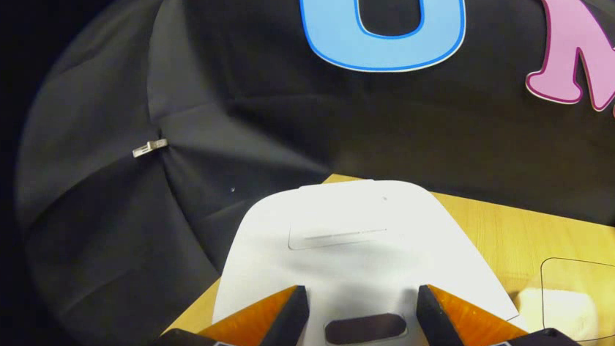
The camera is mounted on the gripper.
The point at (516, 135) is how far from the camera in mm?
307
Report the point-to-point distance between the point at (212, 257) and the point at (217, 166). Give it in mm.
342
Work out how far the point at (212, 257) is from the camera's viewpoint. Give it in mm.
712
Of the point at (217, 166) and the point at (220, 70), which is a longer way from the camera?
point at (217, 166)
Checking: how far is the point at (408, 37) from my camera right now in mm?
310
